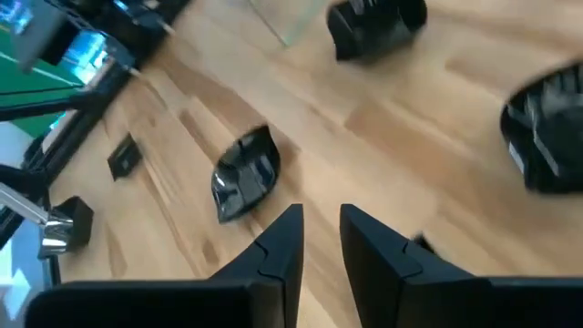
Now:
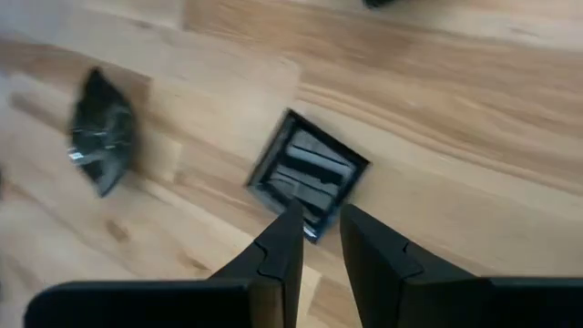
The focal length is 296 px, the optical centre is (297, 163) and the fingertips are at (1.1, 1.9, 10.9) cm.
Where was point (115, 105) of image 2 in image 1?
[263, 154]
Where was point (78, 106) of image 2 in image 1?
[238, 146]
